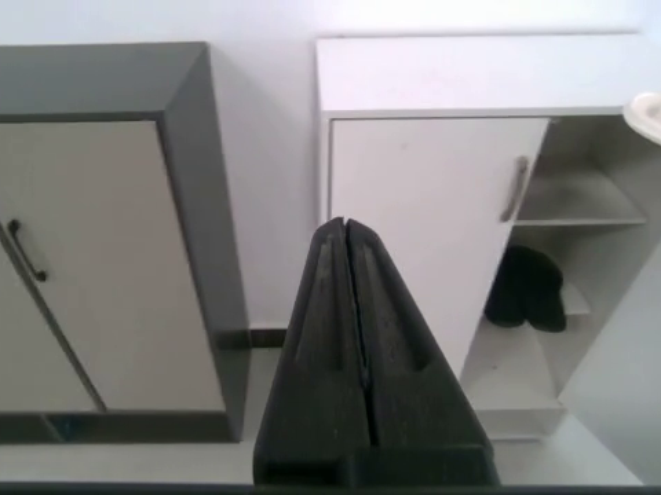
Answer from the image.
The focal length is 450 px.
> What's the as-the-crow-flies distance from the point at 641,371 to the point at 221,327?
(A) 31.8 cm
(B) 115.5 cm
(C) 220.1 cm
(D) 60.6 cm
D
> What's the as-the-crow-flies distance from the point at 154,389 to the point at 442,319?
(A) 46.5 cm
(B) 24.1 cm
A
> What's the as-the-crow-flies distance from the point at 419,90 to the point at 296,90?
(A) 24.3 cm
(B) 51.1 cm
A
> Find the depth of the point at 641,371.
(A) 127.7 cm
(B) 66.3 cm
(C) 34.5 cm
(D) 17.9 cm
B
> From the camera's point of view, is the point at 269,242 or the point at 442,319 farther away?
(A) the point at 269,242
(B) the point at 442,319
A
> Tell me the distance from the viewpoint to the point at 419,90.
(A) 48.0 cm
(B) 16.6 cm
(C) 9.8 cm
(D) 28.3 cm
A
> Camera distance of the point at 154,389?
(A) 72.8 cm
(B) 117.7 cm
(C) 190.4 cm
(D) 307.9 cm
A
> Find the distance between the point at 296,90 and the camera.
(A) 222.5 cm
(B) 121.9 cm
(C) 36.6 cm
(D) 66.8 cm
D
